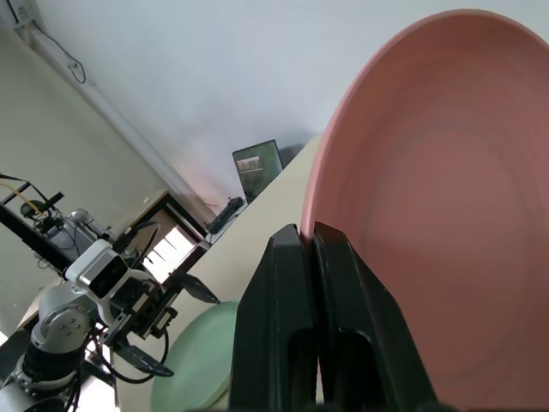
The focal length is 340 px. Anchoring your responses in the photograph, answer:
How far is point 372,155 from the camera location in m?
0.12

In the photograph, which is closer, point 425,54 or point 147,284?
point 425,54

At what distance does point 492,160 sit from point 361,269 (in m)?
0.12

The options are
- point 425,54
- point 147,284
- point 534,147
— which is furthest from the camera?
point 147,284

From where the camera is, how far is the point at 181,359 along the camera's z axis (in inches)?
20.91

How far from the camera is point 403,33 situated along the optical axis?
103 millimetres

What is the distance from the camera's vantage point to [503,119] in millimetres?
154

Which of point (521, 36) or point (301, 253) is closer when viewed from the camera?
point (301, 253)

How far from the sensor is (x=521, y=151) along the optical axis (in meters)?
0.16

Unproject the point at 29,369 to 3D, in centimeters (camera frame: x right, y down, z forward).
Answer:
(-28.2, 19.1, 39.5)

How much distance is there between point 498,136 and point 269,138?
99.4cm

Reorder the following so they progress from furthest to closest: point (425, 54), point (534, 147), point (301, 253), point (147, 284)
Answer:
point (147, 284)
point (534, 147)
point (425, 54)
point (301, 253)

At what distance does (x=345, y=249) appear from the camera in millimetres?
78

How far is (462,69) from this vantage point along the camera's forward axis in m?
0.14

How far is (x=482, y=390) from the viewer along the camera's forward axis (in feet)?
0.42

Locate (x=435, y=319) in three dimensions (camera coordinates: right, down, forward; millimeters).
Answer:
(64, 43, 130)

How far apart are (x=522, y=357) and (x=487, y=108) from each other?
10.7 centimetres

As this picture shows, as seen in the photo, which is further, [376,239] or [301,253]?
[376,239]

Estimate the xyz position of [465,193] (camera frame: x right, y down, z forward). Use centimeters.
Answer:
(8.5, -0.6, 14.6)

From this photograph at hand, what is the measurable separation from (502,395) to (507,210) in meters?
0.08

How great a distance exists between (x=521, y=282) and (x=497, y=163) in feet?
0.18

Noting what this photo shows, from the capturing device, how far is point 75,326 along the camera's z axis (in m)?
0.40
